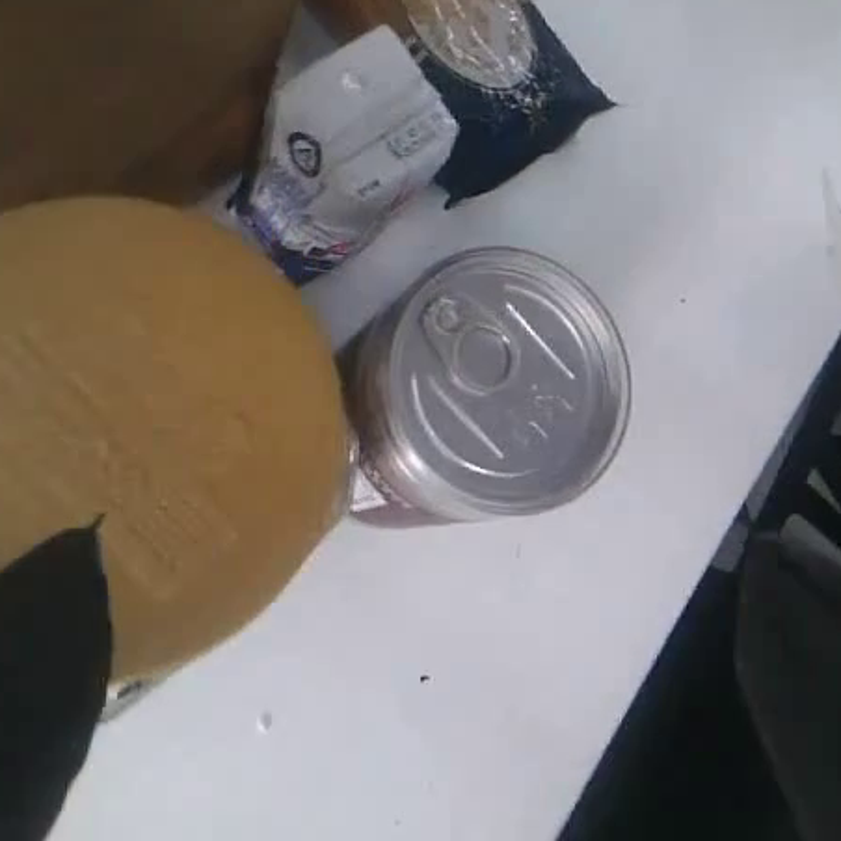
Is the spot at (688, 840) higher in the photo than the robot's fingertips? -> no
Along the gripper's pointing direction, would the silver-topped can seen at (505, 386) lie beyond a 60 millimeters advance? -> yes
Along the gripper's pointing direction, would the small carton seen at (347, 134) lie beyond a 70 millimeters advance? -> yes
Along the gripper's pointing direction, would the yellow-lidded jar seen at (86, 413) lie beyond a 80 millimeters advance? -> no
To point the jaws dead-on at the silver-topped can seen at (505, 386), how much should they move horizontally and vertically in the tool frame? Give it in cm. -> 2.2 centimeters right, 2.4 centimeters down
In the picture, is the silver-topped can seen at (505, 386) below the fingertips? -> no
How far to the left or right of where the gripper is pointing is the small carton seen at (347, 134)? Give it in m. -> 0.022 meters left
